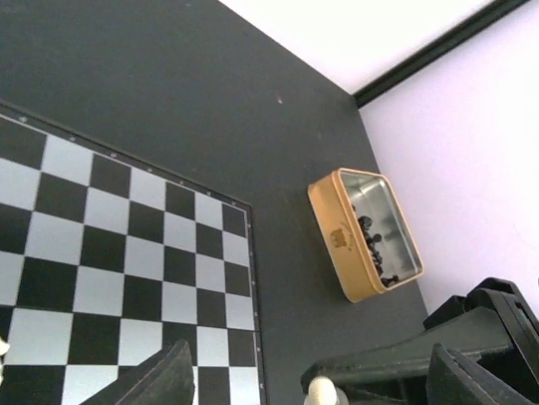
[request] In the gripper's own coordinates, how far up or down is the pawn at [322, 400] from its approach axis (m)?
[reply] down by 0.028
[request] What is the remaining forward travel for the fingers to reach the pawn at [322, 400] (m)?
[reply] 0.015
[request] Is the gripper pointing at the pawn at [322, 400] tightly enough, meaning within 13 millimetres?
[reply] no
